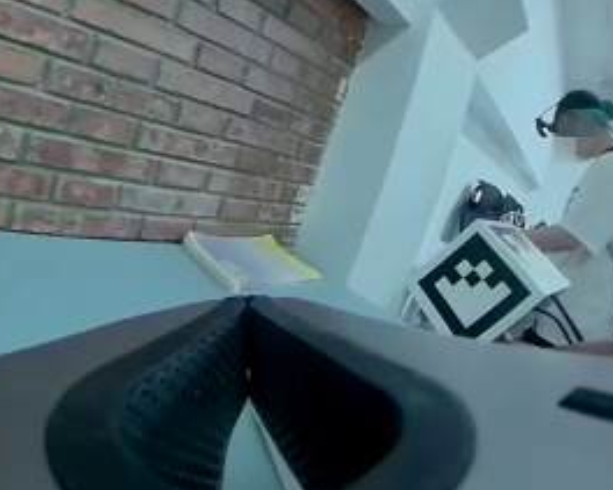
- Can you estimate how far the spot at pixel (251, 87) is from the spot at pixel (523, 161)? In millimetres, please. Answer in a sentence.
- The spot at pixel (523, 161) and the spot at pixel (251, 87) sit about 2741 millimetres from each other.
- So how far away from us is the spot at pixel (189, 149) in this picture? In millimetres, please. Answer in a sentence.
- The camera is separated from the spot at pixel (189, 149) by 634 millimetres.
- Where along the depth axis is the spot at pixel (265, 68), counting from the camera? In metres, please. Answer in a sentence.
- The range from the camera to the spot at pixel (265, 68) is 0.674 metres.
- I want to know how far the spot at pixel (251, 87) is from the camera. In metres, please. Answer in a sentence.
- The range from the camera to the spot at pixel (251, 87) is 0.670 metres.
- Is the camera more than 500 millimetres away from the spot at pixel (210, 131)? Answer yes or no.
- yes
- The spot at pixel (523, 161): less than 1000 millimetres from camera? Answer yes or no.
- no
